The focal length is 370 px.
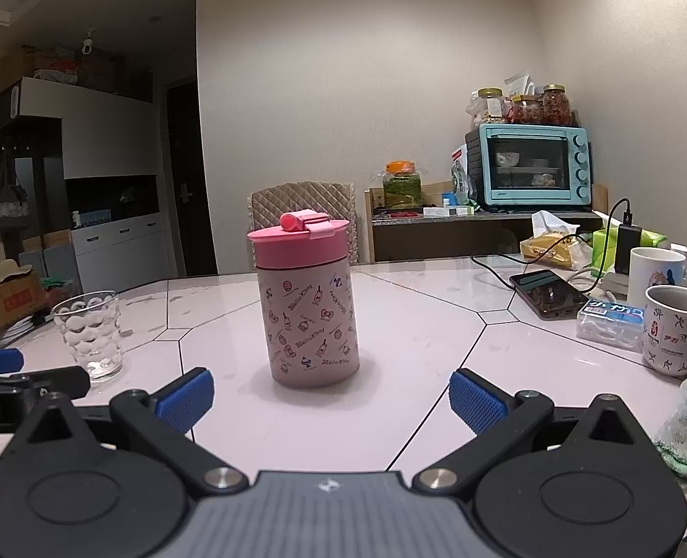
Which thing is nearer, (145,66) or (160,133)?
(145,66)

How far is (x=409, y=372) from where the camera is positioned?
1.087 ft

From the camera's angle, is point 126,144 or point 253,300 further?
point 126,144

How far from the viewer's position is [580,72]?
101.5cm

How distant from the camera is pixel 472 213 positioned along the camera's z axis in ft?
3.857

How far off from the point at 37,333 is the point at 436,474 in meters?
0.747

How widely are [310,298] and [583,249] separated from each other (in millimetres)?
578

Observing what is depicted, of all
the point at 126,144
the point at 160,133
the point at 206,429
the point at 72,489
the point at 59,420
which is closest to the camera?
the point at 72,489

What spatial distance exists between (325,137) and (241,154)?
0.387 m

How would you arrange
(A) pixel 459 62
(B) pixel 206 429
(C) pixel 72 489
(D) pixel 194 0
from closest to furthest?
(C) pixel 72 489, (B) pixel 206 429, (A) pixel 459 62, (D) pixel 194 0

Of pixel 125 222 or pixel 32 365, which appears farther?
pixel 125 222

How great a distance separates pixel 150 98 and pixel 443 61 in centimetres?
271.6

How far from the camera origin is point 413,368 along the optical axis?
13.23 inches

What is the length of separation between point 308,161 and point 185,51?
6.887 feet

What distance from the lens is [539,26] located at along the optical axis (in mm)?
1190

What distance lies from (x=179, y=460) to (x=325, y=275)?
245 millimetres

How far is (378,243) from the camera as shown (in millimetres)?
1405

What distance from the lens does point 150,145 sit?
9.245ft

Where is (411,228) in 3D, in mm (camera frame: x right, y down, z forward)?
(264, -195, 1406)

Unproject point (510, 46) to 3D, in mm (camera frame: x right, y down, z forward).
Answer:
(751, -1034, 1269)

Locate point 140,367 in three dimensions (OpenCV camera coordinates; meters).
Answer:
(-0.238, 0.103, 0.378)

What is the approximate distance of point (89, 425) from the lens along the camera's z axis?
0.076 meters

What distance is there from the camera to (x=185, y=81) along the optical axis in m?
2.738
